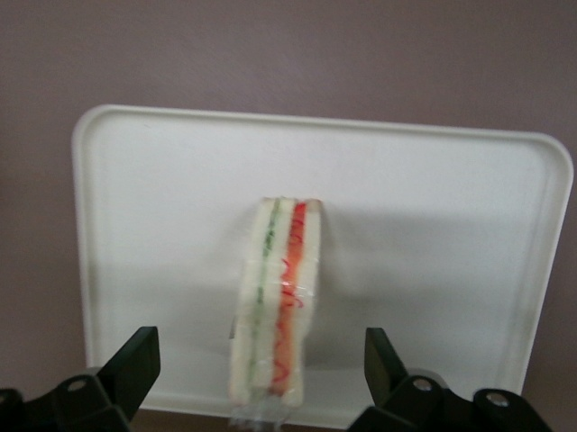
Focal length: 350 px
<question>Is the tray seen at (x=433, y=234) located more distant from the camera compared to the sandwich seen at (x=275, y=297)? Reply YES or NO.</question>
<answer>YES</answer>
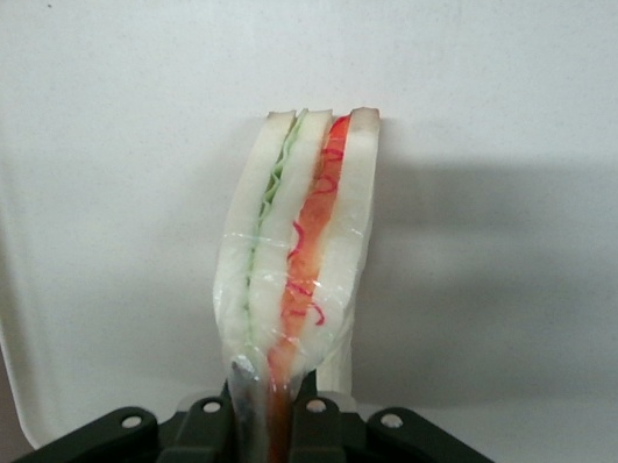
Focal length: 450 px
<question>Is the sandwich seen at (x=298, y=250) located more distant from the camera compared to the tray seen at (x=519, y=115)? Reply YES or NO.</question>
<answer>NO</answer>
